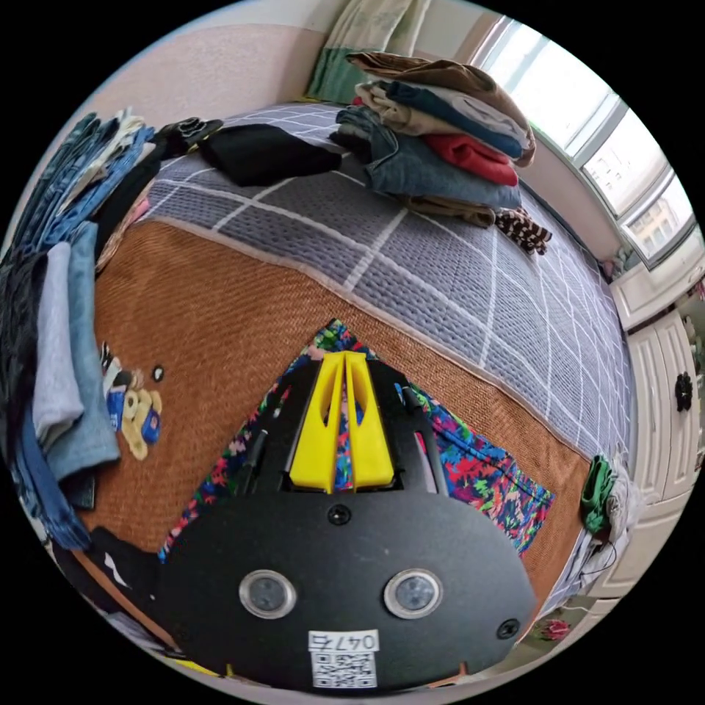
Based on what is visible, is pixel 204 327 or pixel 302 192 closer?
pixel 204 327

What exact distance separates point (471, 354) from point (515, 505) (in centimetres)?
24.1

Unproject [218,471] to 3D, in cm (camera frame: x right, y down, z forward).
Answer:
(-12.0, 10.0, 14.4)

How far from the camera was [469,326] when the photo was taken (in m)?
0.27

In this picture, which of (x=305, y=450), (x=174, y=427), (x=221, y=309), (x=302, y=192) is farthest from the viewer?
(x=302, y=192)

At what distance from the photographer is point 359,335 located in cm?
22.3

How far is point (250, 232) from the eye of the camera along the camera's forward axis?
22.6 centimetres

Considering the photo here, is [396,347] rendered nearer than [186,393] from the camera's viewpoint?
No

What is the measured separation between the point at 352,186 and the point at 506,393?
432mm

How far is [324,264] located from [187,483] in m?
0.28

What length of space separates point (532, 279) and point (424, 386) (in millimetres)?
463

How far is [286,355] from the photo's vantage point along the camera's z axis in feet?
0.65

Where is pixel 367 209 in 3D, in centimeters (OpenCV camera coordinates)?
(2.1, -24.2, 28.8)

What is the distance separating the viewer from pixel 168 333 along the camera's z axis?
0.558 ft

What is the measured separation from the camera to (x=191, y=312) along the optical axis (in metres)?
0.18

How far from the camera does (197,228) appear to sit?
210 millimetres

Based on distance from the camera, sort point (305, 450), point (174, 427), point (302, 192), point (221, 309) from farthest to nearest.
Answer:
point (302, 192), point (221, 309), point (174, 427), point (305, 450)

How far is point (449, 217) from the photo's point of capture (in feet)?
1.14

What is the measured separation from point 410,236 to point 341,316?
0.639 feet

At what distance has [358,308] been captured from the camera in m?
0.23

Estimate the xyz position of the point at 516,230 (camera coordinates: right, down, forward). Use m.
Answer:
(0.443, -0.350, 0.397)

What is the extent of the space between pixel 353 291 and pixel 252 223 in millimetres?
177

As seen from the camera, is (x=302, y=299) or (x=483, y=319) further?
(x=483, y=319)
